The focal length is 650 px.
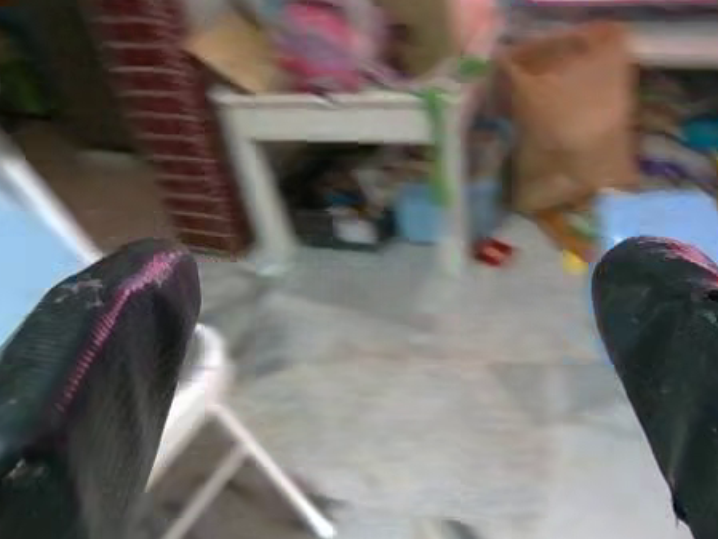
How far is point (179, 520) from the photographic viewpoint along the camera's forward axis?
994mm

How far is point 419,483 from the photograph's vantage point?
1.012m

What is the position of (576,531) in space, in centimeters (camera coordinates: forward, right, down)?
(92.3, 30.3, 36.4)

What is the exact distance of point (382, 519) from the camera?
979 mm

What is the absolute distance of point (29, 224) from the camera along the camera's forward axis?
739 mm

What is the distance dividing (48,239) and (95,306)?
750 mm

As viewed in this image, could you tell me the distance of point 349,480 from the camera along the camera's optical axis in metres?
1.034

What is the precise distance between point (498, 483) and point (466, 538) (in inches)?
3.80

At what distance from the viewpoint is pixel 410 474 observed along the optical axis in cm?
102.9

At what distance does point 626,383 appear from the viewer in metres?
0.095

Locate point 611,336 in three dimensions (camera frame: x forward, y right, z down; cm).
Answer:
(9.6, 3.7, 1.0)

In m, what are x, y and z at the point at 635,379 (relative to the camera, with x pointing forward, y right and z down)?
(0.091, 0.038, 0.015)

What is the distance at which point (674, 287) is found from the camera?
0.079 metres

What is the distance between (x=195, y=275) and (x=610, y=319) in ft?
0.206

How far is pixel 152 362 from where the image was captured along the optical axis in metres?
0.083
